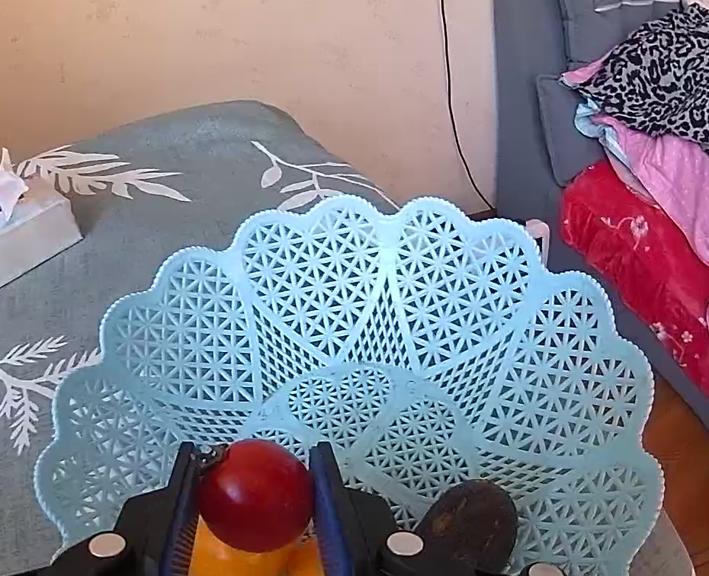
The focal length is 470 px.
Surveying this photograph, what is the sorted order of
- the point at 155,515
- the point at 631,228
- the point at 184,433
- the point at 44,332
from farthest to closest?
the point at 631,228, the point at 44,332, the point at 184,433, the point at 155,515

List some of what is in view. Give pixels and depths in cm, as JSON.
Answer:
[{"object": "light blue lattice basket", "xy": [409, 328], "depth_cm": 21.8}, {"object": "red apple", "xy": [254, 502], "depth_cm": 9.6}, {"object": "dark fruit", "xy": [473, 524], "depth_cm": 12.5}]

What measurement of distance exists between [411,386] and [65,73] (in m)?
1.088

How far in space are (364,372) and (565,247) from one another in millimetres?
1304

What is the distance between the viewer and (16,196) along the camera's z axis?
0.291 meters

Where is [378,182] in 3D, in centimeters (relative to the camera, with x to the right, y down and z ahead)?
(8.0, -31.8, 139.9)

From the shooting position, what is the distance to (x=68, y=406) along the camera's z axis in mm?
151

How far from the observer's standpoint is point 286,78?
3.649ft

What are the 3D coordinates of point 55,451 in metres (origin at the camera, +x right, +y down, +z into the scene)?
(-0.105, 0.057, 0.134)

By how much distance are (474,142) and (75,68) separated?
118.7cm

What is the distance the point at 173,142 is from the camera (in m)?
0.458

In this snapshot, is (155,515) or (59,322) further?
(59,322)

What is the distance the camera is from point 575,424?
15.5 centimetres

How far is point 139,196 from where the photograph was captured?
384mm

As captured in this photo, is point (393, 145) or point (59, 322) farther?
point (393, 145)

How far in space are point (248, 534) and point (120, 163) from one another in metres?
0.455

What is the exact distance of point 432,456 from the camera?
0.178 metres

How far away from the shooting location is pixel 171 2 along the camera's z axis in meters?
0.891
